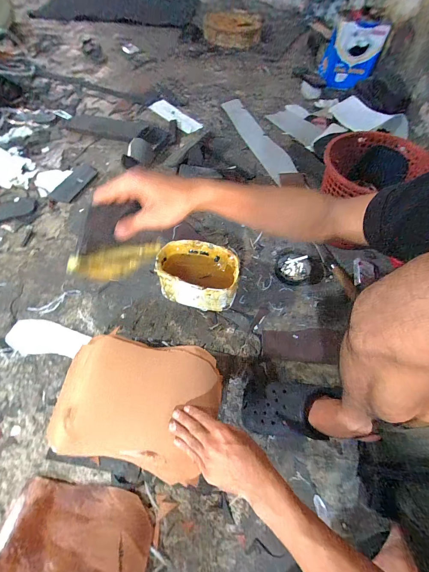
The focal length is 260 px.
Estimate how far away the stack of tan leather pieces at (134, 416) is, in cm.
46.2
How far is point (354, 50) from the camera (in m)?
1.131
